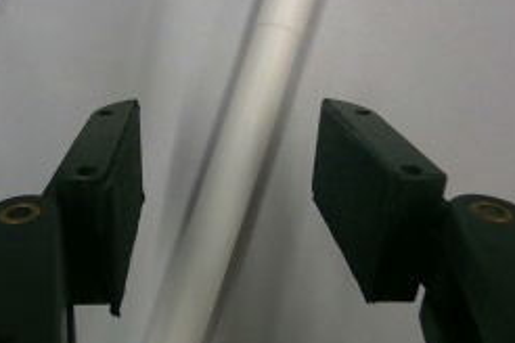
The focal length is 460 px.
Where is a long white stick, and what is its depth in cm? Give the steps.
Location: (197, 270)
Edges: (210, 162), (256, 177)
Span in pixels = sqrt((256 - 210)^2 + (177 - 162)^2) = 48 px
Actual span: about 1.2 cm
Distance from the camera = focal length * actual span / span in pixels = 460 * 1.2 / 48 = 11.5 cm
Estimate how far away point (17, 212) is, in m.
0.073
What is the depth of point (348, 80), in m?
0.125
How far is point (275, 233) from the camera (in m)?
0.126
